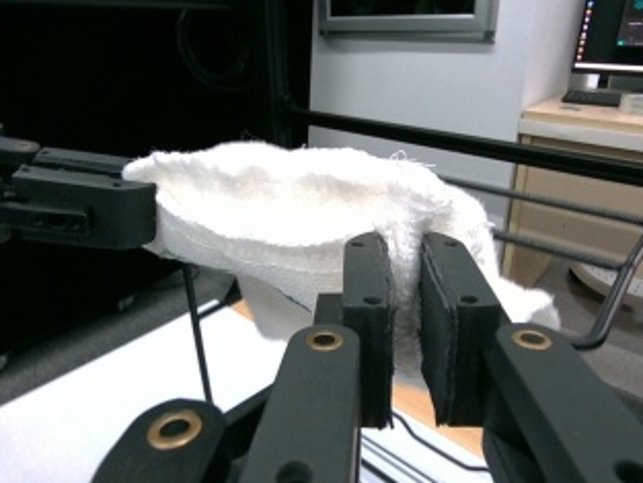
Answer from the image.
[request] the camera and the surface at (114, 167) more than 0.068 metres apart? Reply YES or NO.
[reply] YES.
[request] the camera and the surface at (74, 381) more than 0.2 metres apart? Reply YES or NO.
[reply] YES.
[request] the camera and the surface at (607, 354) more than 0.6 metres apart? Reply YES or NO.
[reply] YES.
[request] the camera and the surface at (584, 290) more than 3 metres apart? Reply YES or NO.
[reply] NO.
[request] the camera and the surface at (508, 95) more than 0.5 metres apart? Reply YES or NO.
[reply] YES.
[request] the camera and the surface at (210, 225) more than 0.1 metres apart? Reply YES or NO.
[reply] YES.
